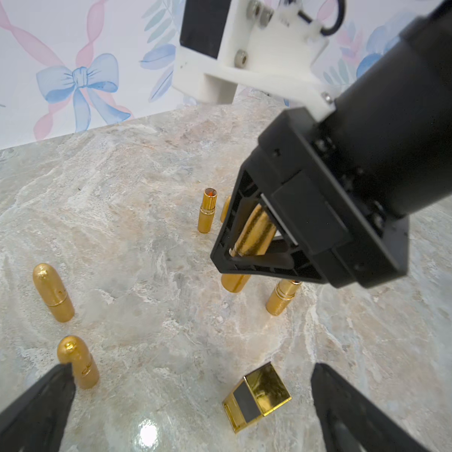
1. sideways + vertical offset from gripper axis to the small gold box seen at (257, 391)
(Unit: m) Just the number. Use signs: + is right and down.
(0.040, 0.069)
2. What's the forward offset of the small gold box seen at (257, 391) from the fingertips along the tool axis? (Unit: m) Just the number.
0.037
